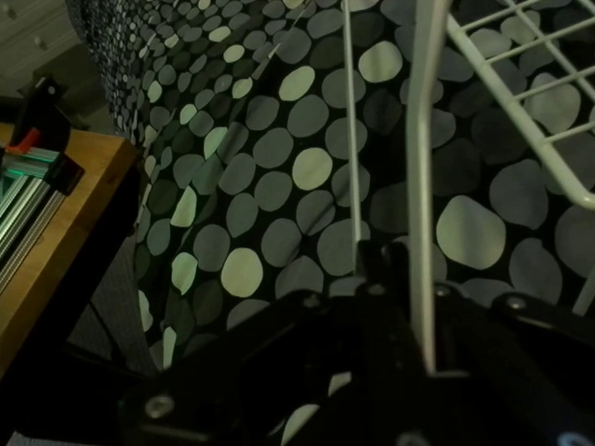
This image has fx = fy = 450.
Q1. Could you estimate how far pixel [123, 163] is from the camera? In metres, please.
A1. approximately 0.566 metres

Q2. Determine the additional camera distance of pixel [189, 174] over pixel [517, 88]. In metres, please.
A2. approximately 0.123 metres

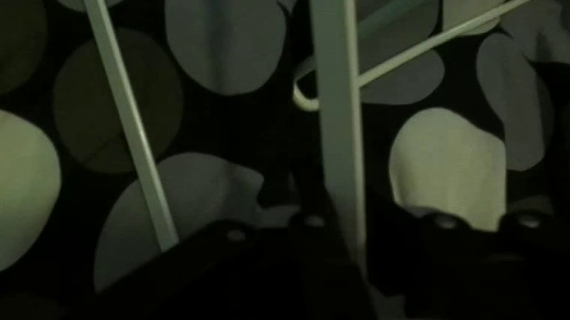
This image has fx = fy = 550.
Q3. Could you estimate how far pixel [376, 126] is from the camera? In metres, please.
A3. approximately 0.269 metres

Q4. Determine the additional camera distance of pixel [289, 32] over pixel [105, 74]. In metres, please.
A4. approximately 0.033 metres

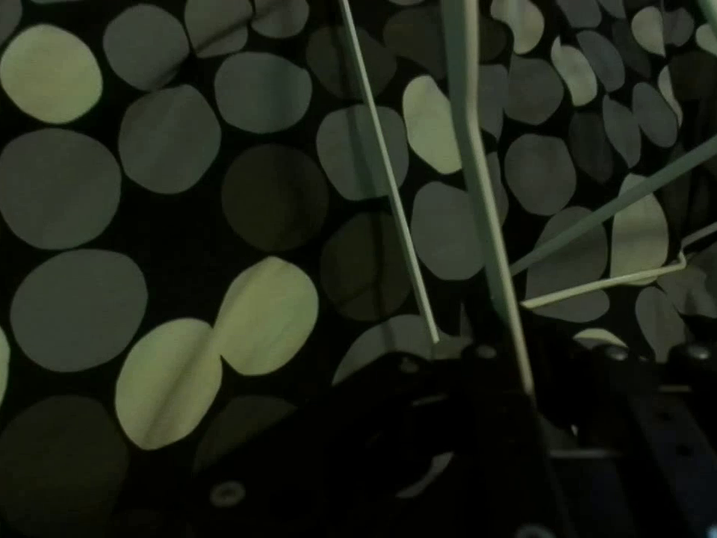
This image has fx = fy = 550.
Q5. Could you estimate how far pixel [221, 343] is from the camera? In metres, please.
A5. approximately 0.255 metres

